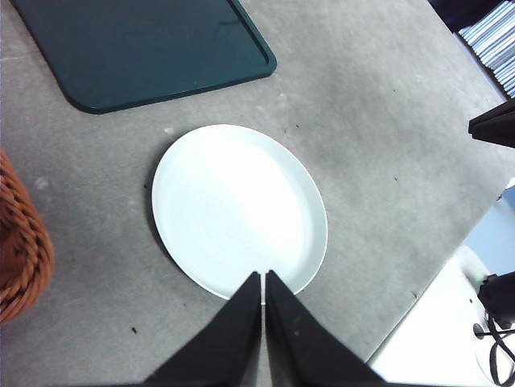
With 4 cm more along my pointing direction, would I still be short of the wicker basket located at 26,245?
yep
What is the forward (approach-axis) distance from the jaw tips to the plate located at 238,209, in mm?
The plate located at 238,209 is 234 mm ahead.
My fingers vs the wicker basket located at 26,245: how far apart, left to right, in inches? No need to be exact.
Approximately 5 in left.
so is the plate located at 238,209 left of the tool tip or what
yep
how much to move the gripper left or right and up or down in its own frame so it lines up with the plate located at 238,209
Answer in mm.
It's 26 mm left and 72 mm down in the gripper's frame.
